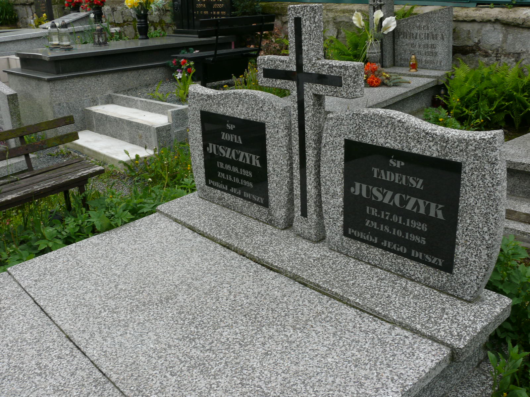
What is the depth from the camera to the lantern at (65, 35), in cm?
597.0
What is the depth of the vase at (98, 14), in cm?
770.0
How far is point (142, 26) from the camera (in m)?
6.526
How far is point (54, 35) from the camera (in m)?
5.388
